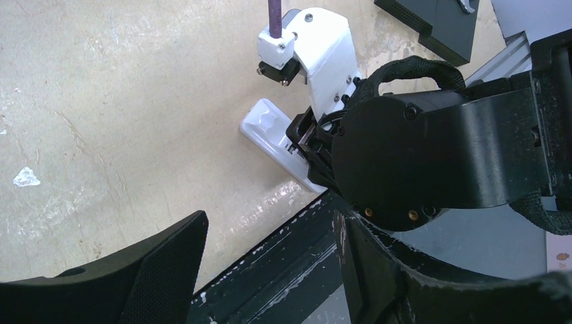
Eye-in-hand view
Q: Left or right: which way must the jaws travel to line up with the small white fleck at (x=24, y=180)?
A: Left
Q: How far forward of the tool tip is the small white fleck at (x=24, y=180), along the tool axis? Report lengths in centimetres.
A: 7.5 cm
